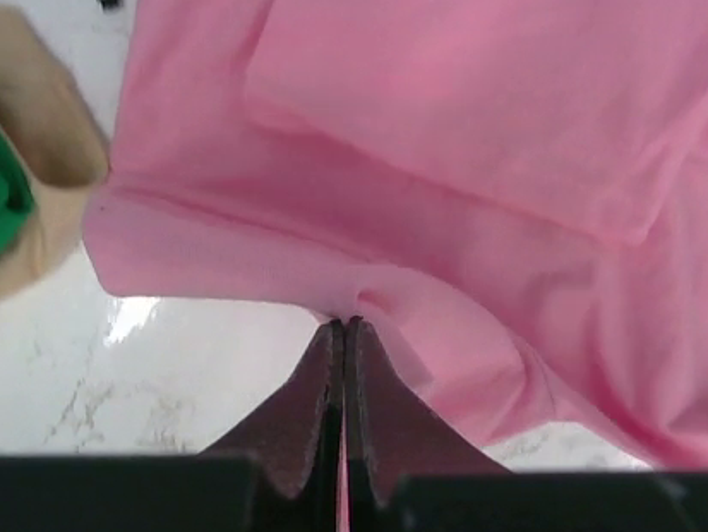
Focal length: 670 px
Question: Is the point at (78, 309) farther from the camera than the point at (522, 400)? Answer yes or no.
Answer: yes

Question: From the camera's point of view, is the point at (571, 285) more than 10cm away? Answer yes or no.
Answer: yes

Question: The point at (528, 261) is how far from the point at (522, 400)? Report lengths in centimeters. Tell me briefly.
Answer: approx 6.9cm

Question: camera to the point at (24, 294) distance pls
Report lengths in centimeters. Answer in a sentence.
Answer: It's roughly 30.3cm from the lens.

